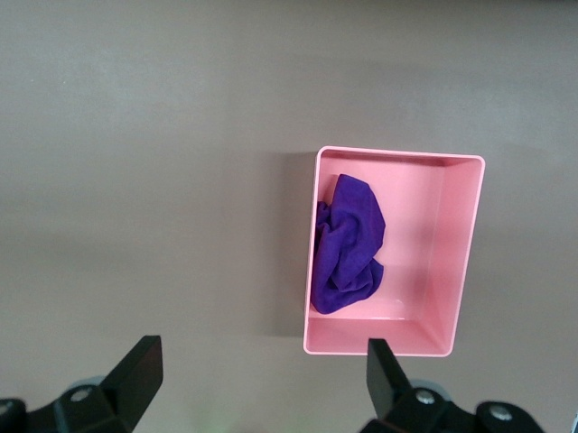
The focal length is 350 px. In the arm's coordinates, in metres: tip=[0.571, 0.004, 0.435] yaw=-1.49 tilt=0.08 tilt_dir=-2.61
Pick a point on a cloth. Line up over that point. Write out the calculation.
Cloth: at (349, 225)
Going straight down, the gripper lands at: (273, 205)
Gap right in the image ≈ 0.122 m
Gap up in the image ≈ -0.029 m
Image right, in the arm's axes = (cos(yaw), sin(yaw)) = (cos(-1.49), sin(-1.49)) = (0.081, -0.997)
Image up, in the arm's axes = (-sin(yaw), cos(yaw)) = (0.997, 0.081)
Move = gap right × image right + gap up × image up = 0.122 × (0.081, -0.997) + (-0.029) × (0.997, 0.081) = (-0.019, -0.124) m
Goal = tip + move = (0.571, 0.004) + (-0.019, -0.124) = (0.552, -0.120) m
Length of the move = √((-0.019)² + (-0.124)²) = 0.125 m
Lined up already (within 0.02 m)? 0.125 ≥ 0.02, so no
